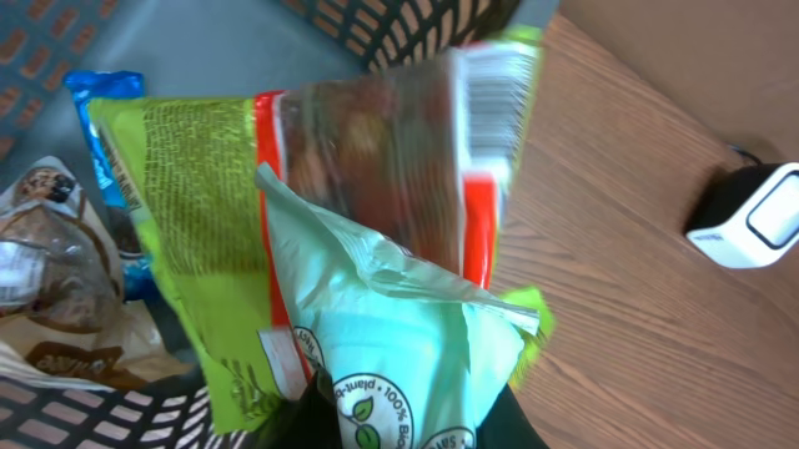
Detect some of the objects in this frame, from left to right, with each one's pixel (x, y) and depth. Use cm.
1. brown plastic wrapper: [65, 319], 28.0 cm
2. blue wrapper: [84, 86], 32.3 cm
3. gray plastic basket: [182, 48], 36.7 cm
4. white black electronic device: [750, 217], 48.3 cm

